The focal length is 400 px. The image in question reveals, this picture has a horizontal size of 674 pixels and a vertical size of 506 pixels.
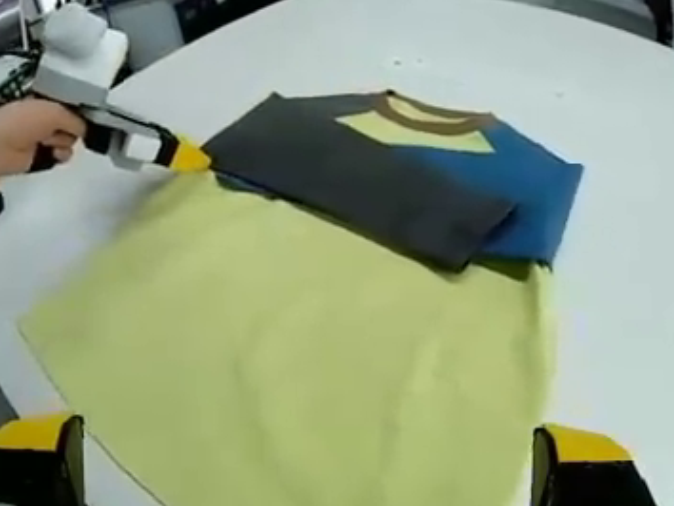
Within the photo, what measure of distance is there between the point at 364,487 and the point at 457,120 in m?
0.347

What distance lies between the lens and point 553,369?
20.8cm

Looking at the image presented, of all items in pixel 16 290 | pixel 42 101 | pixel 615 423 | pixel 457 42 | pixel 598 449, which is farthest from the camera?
pixel 457 42

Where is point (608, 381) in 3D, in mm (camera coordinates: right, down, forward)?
(168, 79, 197)

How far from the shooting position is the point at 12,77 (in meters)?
0.462

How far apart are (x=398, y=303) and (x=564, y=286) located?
0.121 m

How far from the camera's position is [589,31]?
66.1 cm

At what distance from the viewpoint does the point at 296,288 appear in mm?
264

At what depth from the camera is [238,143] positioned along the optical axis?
38.8 centimetres

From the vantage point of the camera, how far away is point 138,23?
1.818 meters

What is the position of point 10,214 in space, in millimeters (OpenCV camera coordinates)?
(-403, -47, 376)

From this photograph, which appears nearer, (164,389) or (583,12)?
(164,389)

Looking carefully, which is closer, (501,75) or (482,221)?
(482,221)

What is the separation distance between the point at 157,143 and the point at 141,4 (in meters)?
2.118

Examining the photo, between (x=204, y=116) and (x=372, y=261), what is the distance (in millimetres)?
317

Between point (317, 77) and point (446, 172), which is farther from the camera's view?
point (317, 77)

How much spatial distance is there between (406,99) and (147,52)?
2162mm

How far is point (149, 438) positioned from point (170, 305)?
0.097m

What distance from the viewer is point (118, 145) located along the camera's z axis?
0.277 meters

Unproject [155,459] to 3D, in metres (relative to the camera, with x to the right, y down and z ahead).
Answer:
(-0.100, 0.119, 0.189)

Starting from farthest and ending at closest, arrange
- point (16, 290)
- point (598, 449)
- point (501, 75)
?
point (501, 75) > point (16, 290) > point (598, 449)

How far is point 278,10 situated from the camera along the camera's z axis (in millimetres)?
832

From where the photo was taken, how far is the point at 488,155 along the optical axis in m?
0.342
